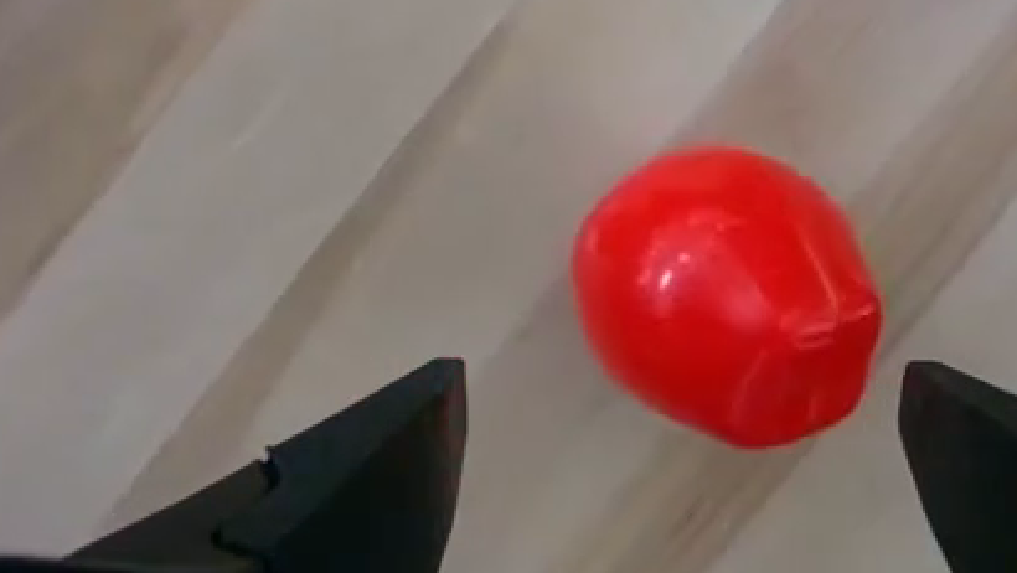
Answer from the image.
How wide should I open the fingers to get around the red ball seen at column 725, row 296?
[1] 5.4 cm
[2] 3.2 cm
1
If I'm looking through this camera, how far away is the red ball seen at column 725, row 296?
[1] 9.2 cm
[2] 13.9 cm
2
